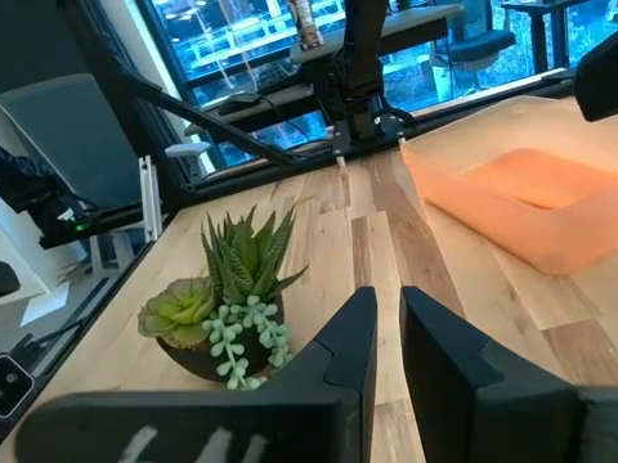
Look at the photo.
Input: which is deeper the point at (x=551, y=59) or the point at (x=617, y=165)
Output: point at (x=551, y=59)
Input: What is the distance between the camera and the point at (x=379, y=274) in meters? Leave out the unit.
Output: 0.399
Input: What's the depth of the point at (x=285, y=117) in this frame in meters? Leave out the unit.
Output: 1.112
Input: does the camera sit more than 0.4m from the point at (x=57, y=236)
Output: Yes.
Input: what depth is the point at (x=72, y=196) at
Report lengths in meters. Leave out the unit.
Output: 0.851
